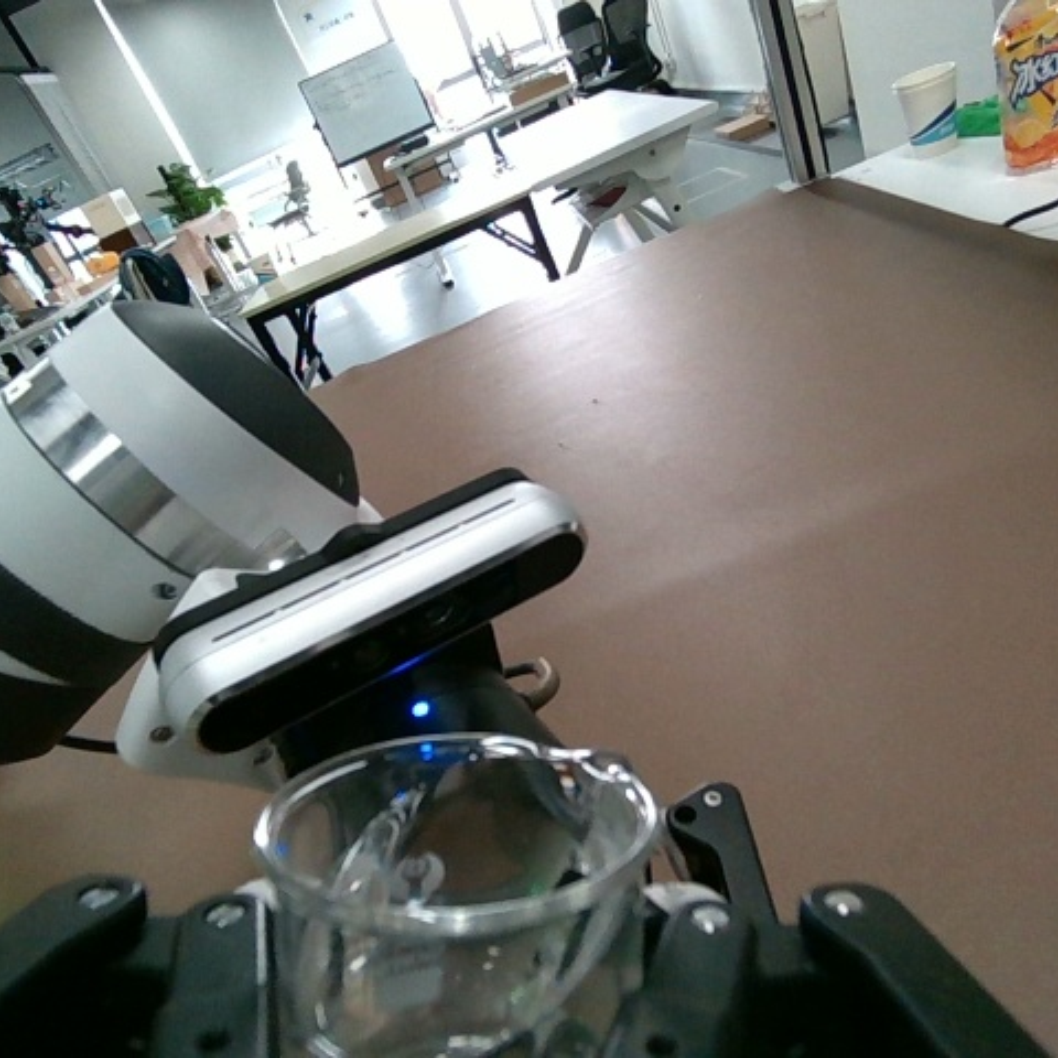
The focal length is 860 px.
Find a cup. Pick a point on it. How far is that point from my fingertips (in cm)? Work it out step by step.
Where the fingertips would meet: pixel (496, 843), depth ≈ 16.4 cm
Cup: pixel (455, 876), depth ≈ 15.2 cm
Forward = object depth − fingertip depth = 15.2 − 16.4 = -1.2 cm
Right of the fingertips ≈ -0.7 cm
Down from the fingertips ≈ 0.1 cm
Total distance = √(forward² + right² + down²) = √((-1.2)² + (-0.7)² + 0.1²) = 1.4 cm
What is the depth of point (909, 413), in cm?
56.8
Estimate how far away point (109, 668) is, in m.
0.260
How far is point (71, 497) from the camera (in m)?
0.235
